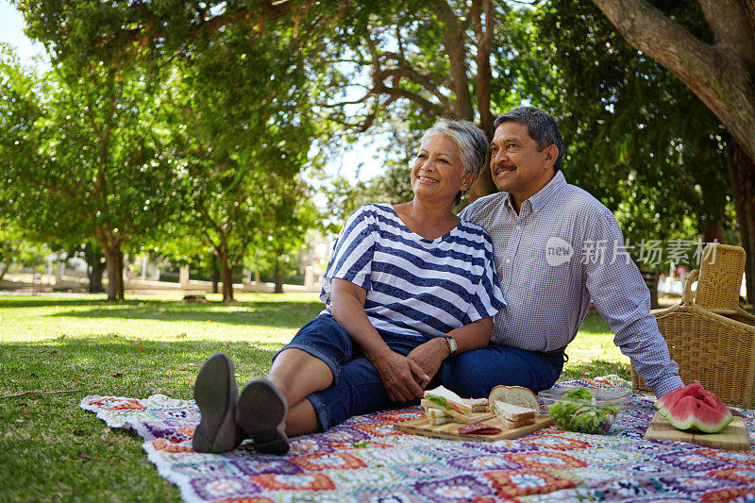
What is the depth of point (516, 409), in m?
3.666
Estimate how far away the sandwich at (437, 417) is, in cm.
340.0
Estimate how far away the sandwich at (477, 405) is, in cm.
367.2
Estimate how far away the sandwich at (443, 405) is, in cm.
345.5
